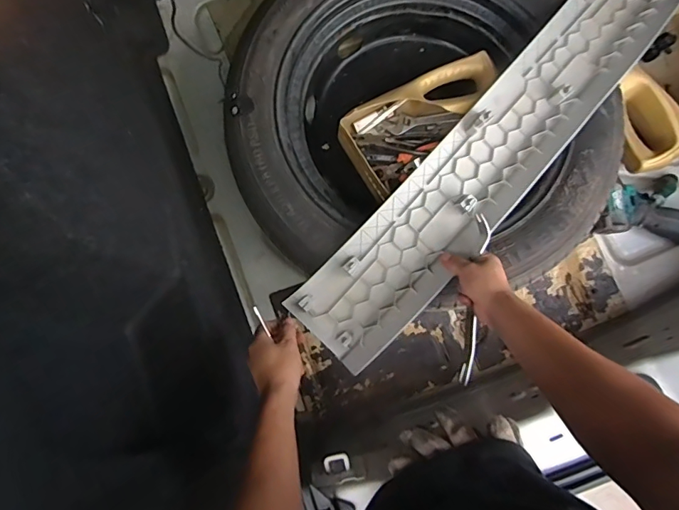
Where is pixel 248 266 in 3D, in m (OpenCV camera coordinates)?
(-0.167, 0.018, 0.829)

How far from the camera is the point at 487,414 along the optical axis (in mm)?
819

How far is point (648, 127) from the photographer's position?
0.803 m

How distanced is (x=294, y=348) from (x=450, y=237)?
28.7cm

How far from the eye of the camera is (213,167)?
840 millimetres

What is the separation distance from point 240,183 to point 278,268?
0.188 m

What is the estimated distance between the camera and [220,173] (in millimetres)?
842

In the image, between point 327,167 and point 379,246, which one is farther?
point 327,167

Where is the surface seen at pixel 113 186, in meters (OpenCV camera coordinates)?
(-0.264, -0.081, 0.519)

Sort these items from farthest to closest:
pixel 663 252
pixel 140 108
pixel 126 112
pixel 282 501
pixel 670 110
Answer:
pixel 663 252, pixel 670 110, pixel 140 108, pixel 126 112, pixel 282 501

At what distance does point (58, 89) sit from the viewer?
0.453 m

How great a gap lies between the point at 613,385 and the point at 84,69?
667 mm

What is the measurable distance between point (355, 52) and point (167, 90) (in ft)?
1.204

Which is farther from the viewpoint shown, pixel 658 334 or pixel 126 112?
pixel 658 334

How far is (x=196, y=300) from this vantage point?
0.647 metres

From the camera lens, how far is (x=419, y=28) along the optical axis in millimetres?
826

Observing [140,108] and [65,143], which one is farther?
[140,108]

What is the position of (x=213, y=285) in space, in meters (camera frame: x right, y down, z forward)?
(-0.202, 0.045, 0.730)

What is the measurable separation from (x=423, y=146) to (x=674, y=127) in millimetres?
431

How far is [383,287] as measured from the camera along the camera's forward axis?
68.5 cm

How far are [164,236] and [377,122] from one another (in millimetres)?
403

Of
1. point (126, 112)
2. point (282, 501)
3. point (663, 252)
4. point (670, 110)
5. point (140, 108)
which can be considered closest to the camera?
point (282, 501)

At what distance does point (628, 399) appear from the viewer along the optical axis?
421 mm
